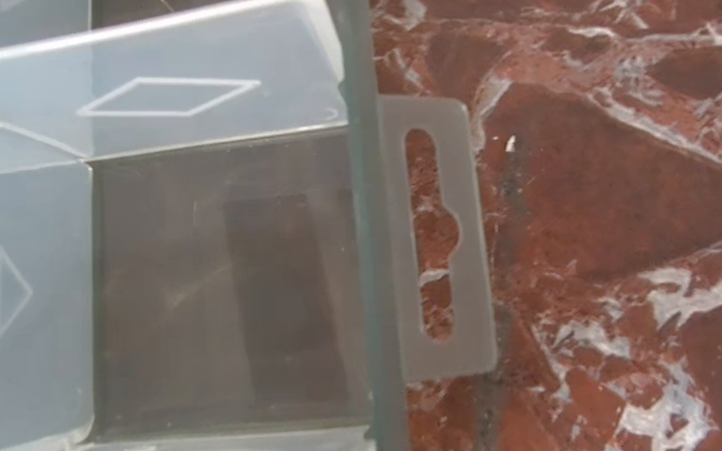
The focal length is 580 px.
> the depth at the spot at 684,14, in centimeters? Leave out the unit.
19.7
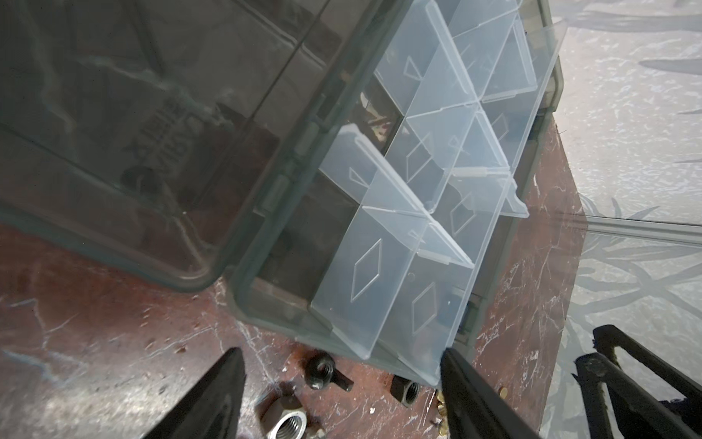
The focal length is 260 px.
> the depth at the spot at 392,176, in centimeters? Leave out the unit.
11.8
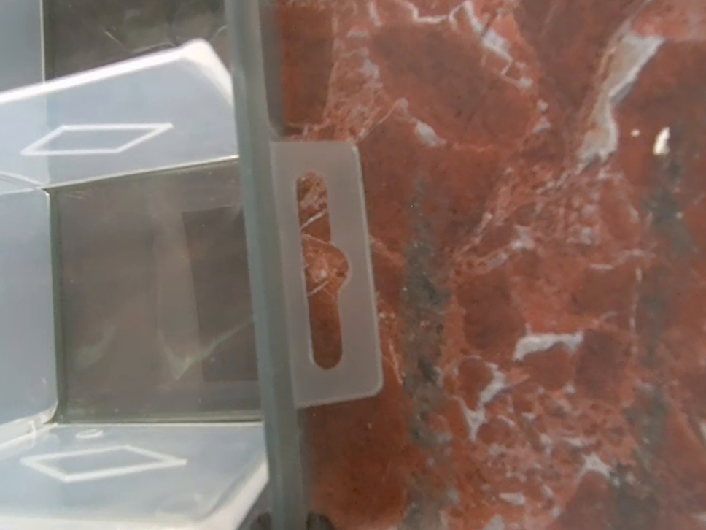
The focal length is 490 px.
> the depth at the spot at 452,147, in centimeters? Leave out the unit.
12.6
